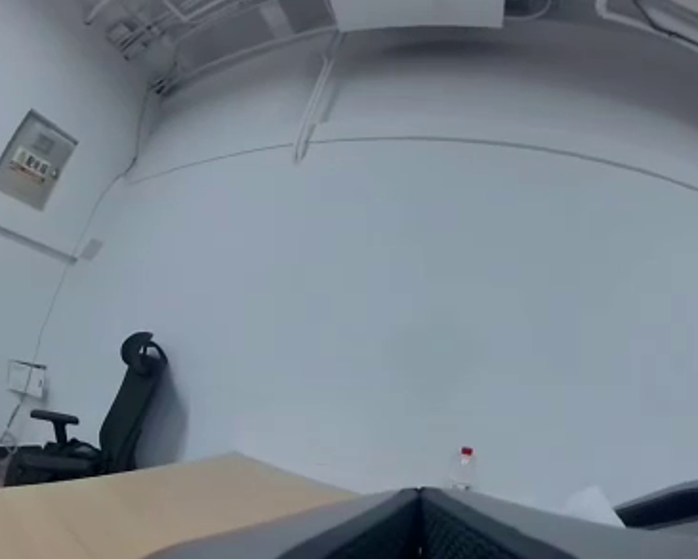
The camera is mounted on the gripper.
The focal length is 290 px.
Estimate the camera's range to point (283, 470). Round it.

88 centimetres

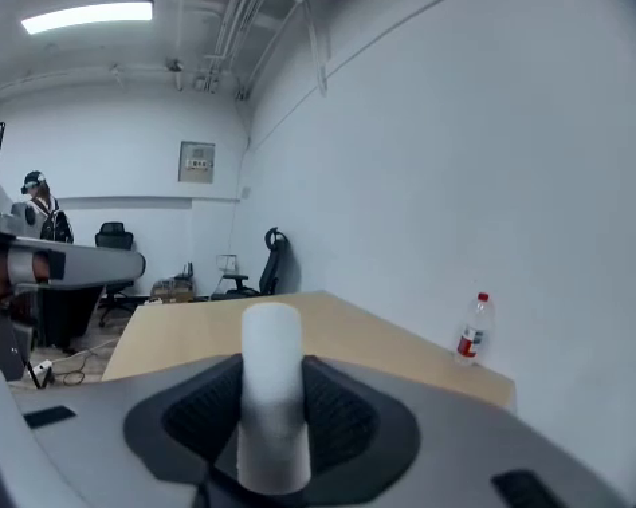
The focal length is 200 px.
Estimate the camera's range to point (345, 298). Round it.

110 centimetres

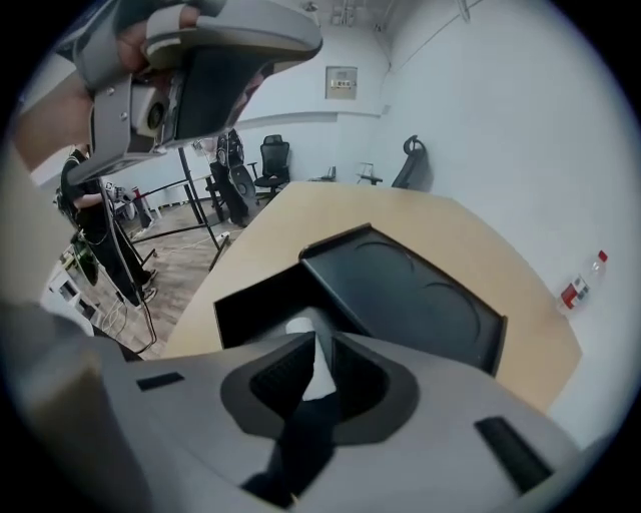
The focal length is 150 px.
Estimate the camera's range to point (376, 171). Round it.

219 centimetres

